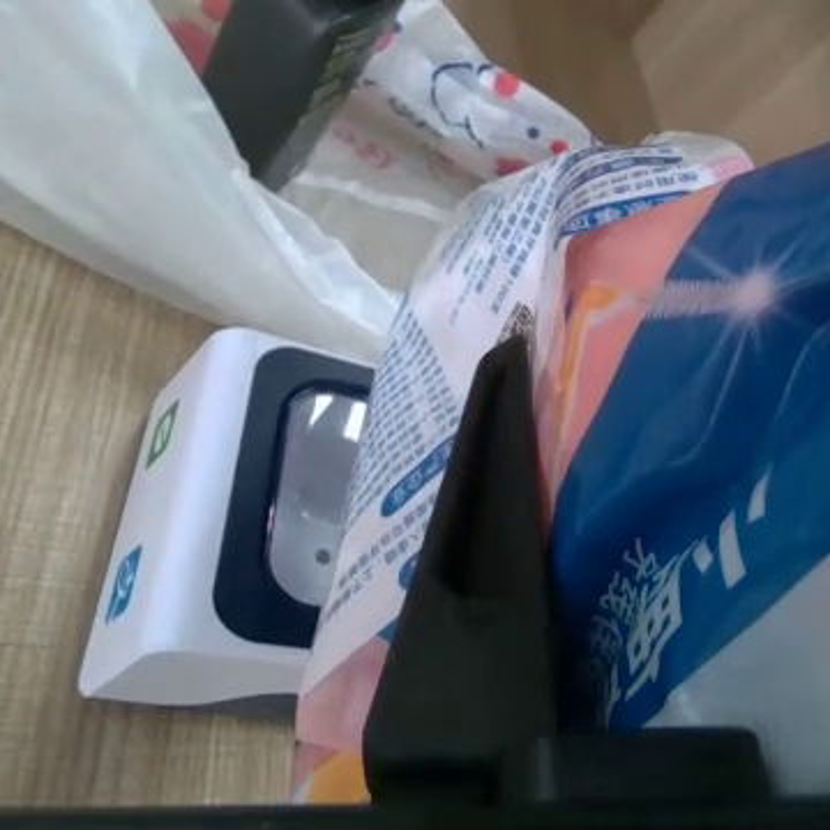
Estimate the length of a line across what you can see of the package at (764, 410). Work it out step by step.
Actual span: about 5.3 cm
Opposite edges: (762, 170), (769, 765)
Apparent span = sqrt((769 - 762)^2 + (765 - 170)^2) = 595 px
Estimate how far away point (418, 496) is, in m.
0.125
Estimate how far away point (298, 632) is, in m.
0.177
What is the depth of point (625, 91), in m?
0.622
